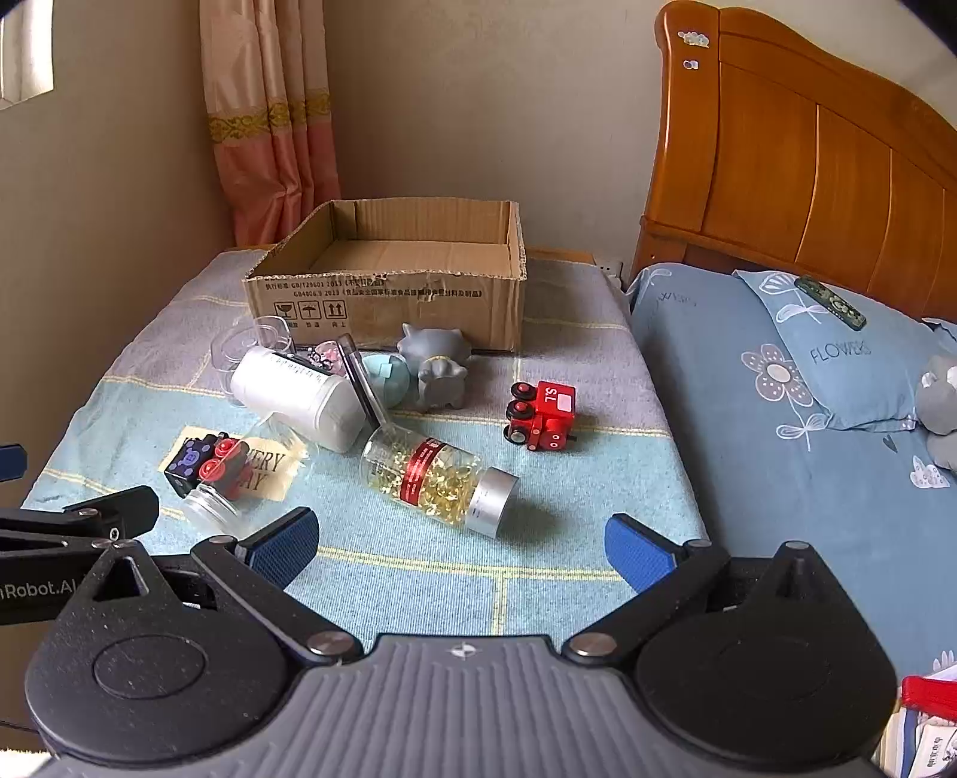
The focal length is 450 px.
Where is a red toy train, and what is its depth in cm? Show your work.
Pixel: (539, 414)
Opposite edges: (506, 416), (575, 416)
Span in pixels = 575 - 506 = 69 px
Real span: about 5.0 cm
Depth = focal length * real span / span in pixels = 450 * 5.0 / 69 = 32.6 cm
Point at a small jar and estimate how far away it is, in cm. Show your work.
Pixel: (447, 482)
Opposite edges: (364, 448), (504, 507)
Span in pixels = sqrt((504 - 364)^2 + (507 - 448)^2) = 152 px
Real span: about 9.2 cm
Depth = focal length * real span / span in pixels = 450 * 9.2 / 152 = 27.2 cm
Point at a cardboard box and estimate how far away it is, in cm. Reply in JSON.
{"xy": [320, 292], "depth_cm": 36.6}
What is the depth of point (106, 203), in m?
0.490
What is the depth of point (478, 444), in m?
0.328
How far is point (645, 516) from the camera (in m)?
0.285
